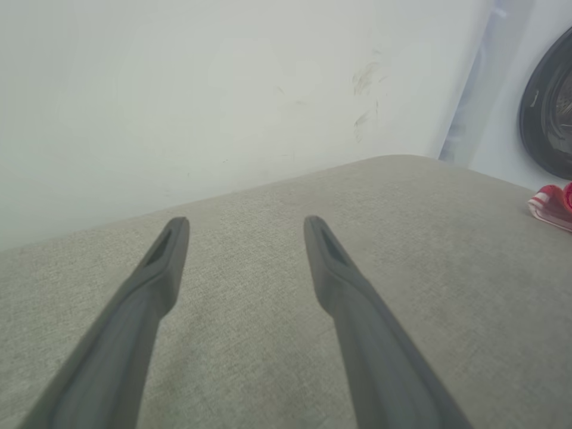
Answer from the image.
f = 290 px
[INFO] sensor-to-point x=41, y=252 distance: 22.7 cm
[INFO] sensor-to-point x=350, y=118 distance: 67.0 cm
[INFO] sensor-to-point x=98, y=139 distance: 36.3 cm
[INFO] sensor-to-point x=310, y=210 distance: 31.5 cm
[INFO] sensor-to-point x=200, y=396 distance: 13.7 cm
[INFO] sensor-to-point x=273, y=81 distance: 50.1 cm
